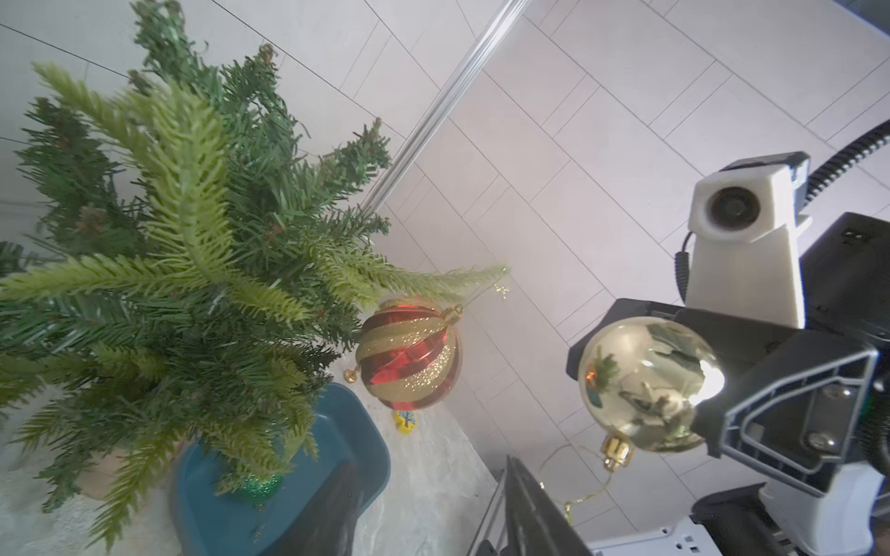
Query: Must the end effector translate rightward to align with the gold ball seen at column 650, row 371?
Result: Yes
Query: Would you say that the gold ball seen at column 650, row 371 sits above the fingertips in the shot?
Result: Yes
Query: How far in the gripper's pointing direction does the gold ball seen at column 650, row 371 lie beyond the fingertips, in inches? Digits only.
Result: 1.5
